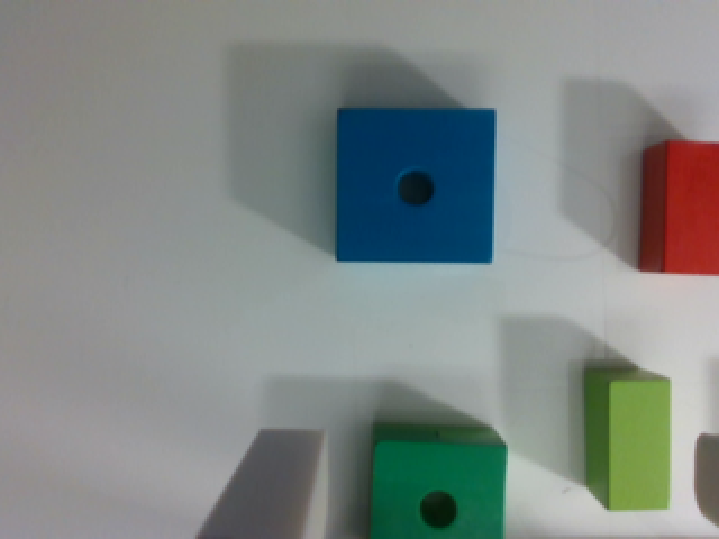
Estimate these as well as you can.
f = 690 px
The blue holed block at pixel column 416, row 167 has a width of 6.9 centimeters.
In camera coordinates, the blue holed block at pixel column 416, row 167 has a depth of 30.6 centimeters.
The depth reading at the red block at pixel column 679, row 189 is 30.6 centimeters.
